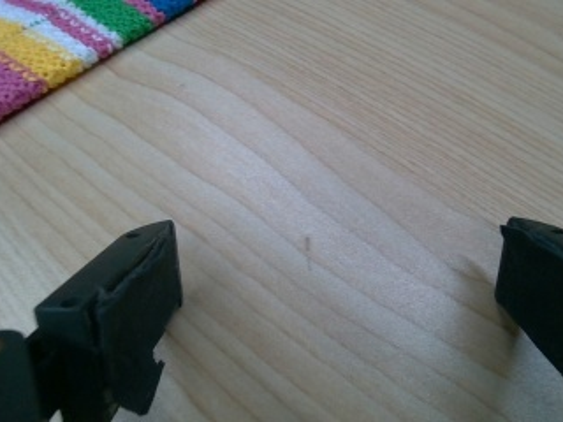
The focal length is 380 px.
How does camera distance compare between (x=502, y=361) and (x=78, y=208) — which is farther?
(x=78, y=208)

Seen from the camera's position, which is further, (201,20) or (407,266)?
(201,20)

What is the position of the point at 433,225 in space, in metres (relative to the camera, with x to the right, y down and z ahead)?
(0.045, 0.004, 0.110)

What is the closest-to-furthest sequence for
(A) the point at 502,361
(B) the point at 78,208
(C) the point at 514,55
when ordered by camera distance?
1. (A) the point at 502,361
2. (B) the point at 78,208
3. (C) the point at 514,55

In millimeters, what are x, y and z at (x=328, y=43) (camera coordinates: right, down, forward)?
(18, -66, 148)

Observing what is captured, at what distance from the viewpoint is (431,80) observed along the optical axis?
137 mm

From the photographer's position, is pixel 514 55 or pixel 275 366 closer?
pixel 275 366

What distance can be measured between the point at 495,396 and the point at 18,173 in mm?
150

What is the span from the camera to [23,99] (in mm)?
136

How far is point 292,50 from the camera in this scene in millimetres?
147

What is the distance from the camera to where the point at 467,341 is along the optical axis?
94 mm

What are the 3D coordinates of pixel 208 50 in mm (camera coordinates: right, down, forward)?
(-28, -62, 149)

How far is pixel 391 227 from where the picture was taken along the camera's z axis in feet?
0.361

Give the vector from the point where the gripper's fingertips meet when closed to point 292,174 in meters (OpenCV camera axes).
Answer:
(-0.013, -0.018, 0.009)

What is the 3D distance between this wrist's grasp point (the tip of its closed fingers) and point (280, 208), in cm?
1.8

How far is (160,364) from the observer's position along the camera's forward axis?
9.3cm

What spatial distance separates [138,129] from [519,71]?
5.52 inches

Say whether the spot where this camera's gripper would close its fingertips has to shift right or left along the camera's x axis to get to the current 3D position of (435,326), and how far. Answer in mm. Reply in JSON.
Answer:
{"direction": "right", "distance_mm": 23}

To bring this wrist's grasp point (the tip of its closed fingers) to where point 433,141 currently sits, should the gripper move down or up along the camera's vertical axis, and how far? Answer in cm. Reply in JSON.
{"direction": "up", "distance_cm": 3.0}

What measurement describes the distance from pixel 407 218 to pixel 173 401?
0.078m

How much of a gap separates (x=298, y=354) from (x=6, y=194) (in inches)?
3.96

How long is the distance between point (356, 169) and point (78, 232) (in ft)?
0.278

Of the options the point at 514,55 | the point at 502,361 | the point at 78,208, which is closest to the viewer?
the point at 502,361

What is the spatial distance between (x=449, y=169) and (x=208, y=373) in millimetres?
92

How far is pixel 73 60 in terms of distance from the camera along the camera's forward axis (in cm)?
14.2

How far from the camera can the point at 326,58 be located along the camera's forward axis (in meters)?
0.144

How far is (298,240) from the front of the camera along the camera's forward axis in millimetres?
110
